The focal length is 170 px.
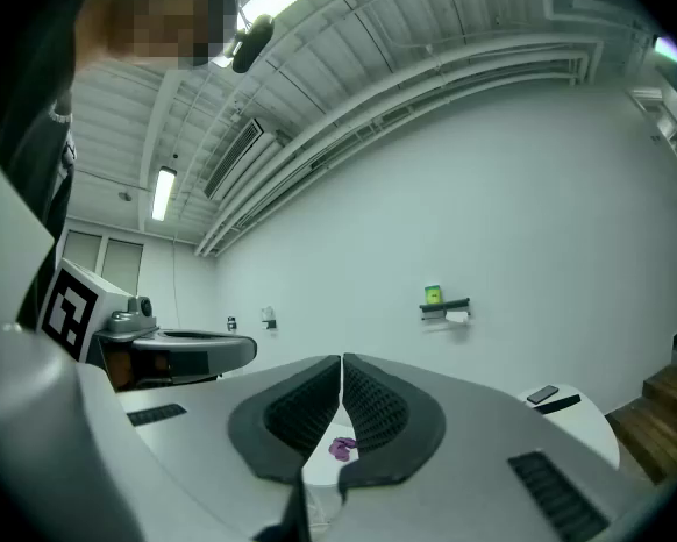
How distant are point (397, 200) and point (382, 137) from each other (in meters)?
0.737

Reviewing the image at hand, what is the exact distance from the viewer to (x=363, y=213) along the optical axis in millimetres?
1423

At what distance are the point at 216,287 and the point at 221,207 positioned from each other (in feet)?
6.798

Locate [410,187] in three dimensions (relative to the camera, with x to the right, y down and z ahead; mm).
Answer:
(542, -633, 1201)

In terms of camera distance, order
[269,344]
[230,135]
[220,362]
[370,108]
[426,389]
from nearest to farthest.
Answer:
1. [426,389]
2. [220,362]
3. [370,108]
4. [230,135]
5. [269,344]

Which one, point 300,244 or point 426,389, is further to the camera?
point 300,244

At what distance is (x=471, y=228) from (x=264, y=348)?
2.465 meters

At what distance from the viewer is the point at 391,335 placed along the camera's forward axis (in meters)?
1.168

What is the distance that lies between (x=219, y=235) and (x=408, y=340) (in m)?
3.189

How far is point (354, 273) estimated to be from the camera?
4.628ft

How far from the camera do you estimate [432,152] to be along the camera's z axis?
3.633 ft

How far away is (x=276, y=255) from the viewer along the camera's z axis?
2105 millimetres

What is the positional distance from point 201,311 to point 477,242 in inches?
171.75

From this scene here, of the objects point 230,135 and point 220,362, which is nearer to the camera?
point 220,362

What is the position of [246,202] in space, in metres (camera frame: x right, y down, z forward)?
(-1.227, -0.894, 2.091)

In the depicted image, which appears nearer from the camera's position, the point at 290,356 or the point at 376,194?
the point at 376,194

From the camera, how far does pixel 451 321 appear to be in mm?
945

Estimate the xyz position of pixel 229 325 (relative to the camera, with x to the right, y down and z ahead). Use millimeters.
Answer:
(-1809, 904, 2613)

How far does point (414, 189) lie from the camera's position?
117.8 centimetres

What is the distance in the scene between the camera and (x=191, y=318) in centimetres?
284.4

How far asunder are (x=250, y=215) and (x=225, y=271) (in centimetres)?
145.0

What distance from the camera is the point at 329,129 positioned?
4.682ft

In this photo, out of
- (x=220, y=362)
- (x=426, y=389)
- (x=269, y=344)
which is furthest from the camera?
(x=269, y=344)
